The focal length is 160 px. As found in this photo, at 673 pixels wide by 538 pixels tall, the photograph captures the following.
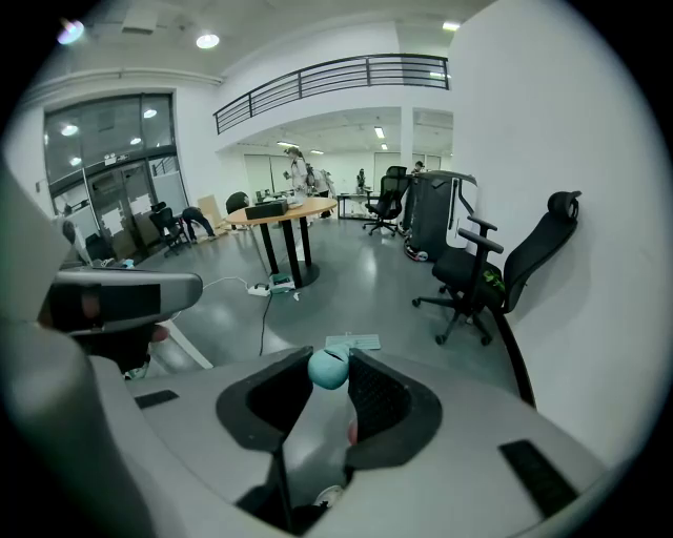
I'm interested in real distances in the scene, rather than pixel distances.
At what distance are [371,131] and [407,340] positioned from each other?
5.347 m

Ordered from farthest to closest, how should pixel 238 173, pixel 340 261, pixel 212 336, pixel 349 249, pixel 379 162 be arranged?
pixel 379 162
pixel 238 173
pixel 349 249
pixel 340 261
pixel 212 336

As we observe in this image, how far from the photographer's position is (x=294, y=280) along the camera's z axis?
1484 millimetres

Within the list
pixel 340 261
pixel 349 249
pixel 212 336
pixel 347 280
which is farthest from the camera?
pixel 349 249

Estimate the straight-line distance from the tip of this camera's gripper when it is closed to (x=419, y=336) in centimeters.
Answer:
111.8

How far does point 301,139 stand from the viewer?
431.1cm

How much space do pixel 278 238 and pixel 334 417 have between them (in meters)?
2.776

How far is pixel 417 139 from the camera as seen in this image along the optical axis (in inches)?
149.02

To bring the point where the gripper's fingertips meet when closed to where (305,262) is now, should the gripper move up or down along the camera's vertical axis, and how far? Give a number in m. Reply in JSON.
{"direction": "up", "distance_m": 0.150}

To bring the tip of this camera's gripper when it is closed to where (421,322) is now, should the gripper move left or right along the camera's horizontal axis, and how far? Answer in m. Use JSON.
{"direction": "right", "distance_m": 0.647}

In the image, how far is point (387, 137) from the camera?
13.181 feet

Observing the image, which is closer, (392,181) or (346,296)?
(346,296)

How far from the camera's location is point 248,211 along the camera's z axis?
0.906 m

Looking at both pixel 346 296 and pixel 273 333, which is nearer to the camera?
pixel 273 333

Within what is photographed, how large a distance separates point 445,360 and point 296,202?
4.891 feet

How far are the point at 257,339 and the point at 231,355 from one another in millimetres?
207

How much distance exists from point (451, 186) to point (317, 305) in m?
1.791

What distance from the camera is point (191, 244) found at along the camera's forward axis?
117.66 inches

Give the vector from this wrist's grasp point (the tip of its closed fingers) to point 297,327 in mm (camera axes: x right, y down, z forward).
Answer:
(-277, 363, 999)

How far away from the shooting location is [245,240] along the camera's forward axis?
282.9 cm

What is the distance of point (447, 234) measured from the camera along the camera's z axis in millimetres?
1575

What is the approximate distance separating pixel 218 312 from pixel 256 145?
5798 mm

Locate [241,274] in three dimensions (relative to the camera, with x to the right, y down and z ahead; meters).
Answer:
(-1.147, 0.052, 1.762)

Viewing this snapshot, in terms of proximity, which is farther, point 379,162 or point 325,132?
point 379,162

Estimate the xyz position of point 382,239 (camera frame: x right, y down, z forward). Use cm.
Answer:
(74.6, -50.7, 247.6)

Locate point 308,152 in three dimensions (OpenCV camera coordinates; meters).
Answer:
(-1.030, -4.446, 5.152)

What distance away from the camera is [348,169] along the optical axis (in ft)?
16.999
